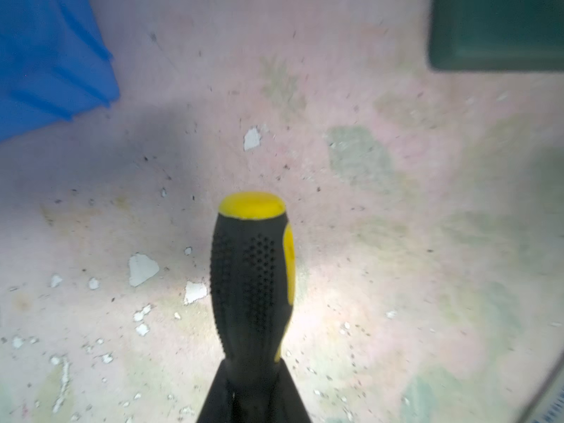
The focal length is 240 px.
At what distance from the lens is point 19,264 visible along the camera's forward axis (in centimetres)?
12.5

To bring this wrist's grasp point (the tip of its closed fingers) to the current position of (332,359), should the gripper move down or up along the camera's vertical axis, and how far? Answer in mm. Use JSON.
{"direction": "down", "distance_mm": 39}

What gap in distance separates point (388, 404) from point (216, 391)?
154 mm

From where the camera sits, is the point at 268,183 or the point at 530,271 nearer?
the point at 268,183

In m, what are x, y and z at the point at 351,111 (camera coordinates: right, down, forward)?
(0.038, -0.052, 0.140)

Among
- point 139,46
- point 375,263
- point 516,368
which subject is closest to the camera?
point 139,46

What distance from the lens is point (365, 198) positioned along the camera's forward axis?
14.8cm

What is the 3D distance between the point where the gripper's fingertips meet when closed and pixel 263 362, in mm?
33

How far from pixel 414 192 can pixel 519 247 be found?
0.254 feet

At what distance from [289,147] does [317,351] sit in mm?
123

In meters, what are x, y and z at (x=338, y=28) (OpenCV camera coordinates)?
(0.029, -0.092, 0.133)

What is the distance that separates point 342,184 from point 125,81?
0.133 m

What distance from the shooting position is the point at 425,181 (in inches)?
5.96

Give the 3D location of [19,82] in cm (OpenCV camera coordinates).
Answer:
(-9.0, -4.2, 7.2)

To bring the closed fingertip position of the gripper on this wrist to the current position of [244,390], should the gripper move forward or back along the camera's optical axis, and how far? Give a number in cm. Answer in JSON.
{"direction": "back", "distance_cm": 2.8}

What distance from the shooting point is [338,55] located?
0.443 ft

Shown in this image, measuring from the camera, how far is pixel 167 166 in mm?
130

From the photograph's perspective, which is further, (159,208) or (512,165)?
(512,165)

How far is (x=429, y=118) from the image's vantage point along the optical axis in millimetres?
147

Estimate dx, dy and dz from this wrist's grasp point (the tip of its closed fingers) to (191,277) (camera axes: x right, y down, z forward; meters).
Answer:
(-0.046, -0.014, 0.047)

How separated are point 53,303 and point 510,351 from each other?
30.0cm

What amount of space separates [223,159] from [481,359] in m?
0.210

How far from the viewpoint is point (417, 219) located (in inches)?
6.06

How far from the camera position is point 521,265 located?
0.168 metres

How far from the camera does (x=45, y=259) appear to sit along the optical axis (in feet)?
0.416

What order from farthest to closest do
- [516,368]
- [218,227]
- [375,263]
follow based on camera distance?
1. [516,368]
2. [375,263]
3. [218,227]

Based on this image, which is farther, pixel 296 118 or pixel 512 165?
pixel 512 165
